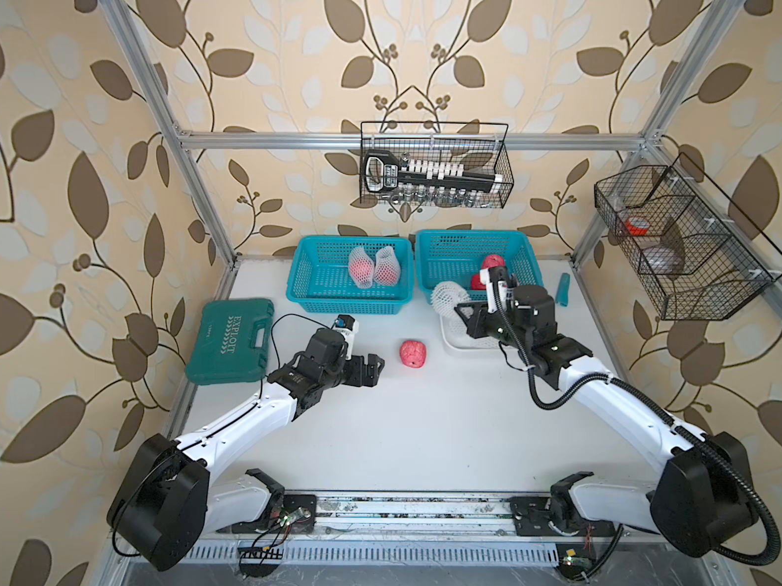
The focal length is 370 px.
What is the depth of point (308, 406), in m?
0.620
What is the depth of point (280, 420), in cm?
56.6
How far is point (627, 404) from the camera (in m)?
0.493
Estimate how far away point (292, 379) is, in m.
0.617
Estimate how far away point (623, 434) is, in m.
0.498
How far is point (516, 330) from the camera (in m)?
0.669
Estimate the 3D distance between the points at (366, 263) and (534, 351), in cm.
61.2
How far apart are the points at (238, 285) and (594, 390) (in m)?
1.027
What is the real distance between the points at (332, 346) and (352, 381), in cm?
13.2
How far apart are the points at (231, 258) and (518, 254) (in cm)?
95.5
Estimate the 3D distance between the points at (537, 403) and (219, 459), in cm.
46.2
